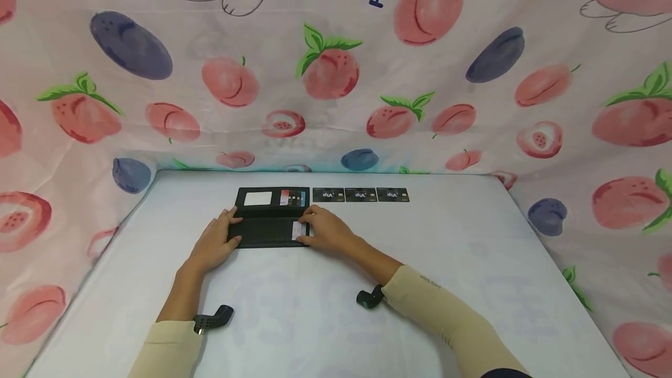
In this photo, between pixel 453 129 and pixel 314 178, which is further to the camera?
pixel 314 178

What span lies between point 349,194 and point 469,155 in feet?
1.14

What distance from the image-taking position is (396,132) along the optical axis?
22.98 inches

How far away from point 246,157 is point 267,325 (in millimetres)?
424

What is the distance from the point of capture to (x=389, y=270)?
45.8 cm

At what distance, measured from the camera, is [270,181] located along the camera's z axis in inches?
27.50

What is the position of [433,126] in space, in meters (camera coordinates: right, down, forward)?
(0.234, -0.167, 0.594)

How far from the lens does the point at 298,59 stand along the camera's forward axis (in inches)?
16.76

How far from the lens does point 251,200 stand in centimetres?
64.1

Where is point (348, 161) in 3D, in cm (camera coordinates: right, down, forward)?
(3.8, -8.6, 68.7)

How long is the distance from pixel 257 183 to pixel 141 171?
275mm

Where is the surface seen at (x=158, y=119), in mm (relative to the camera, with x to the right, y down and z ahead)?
(-352, -156, 504)

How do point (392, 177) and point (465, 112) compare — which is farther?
point (392, 177)

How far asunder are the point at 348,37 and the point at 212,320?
0.57 metres

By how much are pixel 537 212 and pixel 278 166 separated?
675 mm

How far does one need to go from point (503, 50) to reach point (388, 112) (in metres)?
0.22

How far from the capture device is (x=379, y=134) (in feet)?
1.90

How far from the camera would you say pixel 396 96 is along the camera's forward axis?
0.50 m

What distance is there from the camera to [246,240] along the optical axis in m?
0.57

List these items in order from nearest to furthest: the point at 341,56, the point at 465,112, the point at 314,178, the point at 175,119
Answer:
1. the point at 341,56
2. the point at 175,119
3. the point at 465,112
4. the point at 314,178

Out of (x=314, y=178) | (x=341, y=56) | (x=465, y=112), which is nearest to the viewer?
(x=341, y=56)

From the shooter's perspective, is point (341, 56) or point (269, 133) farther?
point (269, 133)

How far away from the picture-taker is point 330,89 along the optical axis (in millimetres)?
493
